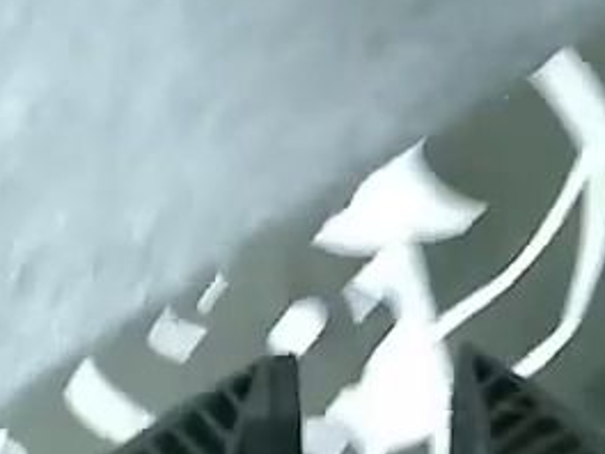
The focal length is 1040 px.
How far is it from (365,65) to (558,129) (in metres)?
0.043

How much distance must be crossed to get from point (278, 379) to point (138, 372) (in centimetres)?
10.1

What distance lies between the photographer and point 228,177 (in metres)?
0.227

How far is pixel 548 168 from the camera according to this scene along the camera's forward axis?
8.20 inches

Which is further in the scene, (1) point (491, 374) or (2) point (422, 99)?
(2) point (422, 99)

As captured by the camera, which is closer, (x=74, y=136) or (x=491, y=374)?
(x=491, y=374)

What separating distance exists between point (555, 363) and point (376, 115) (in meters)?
0.064

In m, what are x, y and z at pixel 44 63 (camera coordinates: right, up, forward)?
(-0.055, 0.035, 0.225)

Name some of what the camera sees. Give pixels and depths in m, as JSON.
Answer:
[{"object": "graphic", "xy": [409, 324], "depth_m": 0.216}]

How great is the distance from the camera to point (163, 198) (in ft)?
0.748

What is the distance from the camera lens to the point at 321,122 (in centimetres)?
22.3

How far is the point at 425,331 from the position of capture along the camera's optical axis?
0.707ft

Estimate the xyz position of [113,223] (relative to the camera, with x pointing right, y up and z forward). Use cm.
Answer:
(-4.1, 0.1, 22.9)

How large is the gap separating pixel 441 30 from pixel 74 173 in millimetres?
85

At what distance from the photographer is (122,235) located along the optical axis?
0.230 m

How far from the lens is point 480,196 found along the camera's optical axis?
0.211 m

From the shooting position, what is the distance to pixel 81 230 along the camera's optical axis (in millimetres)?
230
